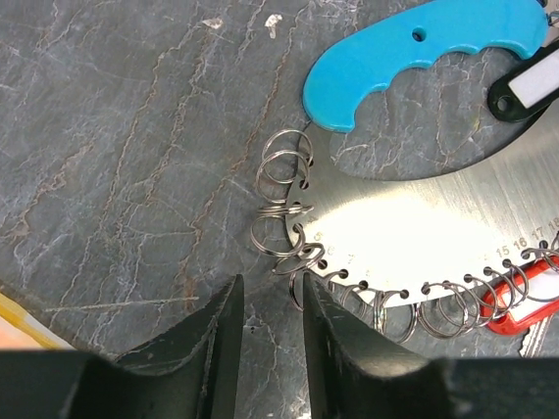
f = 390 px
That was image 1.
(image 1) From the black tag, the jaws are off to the left as seen in the photo.
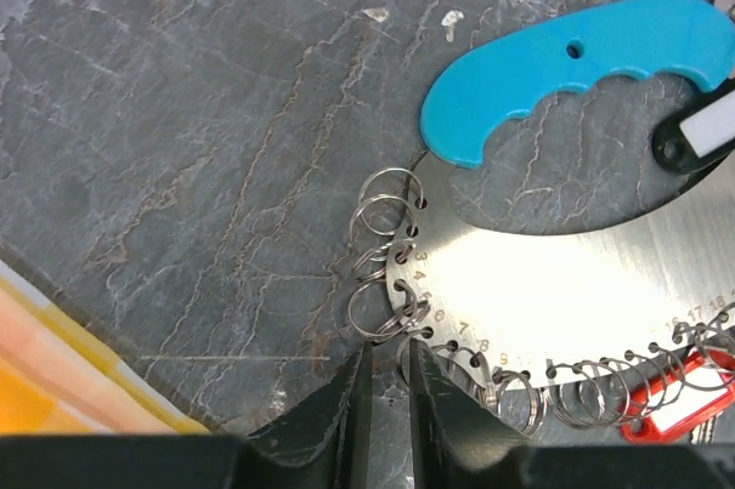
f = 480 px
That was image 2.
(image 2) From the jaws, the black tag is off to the right as seen in the photo.
